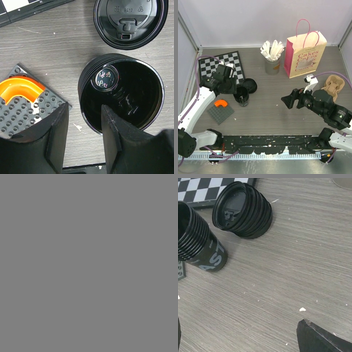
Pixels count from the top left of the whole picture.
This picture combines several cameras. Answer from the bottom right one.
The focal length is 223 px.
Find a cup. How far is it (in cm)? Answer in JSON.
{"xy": [189, 237], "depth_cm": 35.3}
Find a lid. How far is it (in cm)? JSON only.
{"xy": [242, 210], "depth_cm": 38.8}
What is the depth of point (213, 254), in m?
0.417
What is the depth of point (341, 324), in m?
0.338
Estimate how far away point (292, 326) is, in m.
0.372
